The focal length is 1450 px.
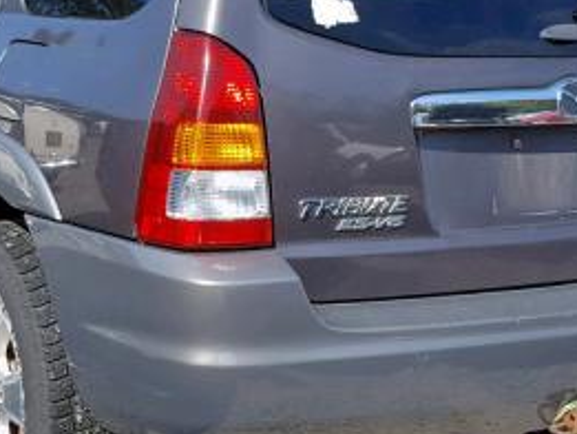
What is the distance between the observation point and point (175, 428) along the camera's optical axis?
9.92 ft

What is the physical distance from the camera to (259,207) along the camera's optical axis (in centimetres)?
295

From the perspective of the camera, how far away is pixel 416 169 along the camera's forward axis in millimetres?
3073

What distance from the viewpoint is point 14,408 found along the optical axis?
11.7ft

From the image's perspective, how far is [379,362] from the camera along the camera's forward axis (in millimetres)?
3003

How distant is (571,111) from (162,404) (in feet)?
3.60

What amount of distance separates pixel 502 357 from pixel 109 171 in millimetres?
928

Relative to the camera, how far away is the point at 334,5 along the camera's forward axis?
3.03 m

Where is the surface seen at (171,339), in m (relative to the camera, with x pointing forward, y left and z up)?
(2.94, 0.24, -0.25)

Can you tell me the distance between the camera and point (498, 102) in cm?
312

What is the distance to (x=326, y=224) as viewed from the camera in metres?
3.00

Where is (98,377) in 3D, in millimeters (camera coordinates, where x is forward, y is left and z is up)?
(3131, 411, -347)

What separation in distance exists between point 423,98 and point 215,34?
47cm

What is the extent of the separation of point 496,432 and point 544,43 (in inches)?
34.2

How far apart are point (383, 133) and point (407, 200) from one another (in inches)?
6.1

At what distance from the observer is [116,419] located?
314 cm

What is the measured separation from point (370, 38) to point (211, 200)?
0.48 m

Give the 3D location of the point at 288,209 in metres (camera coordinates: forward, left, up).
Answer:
(2.97, 0.00, 0.02)
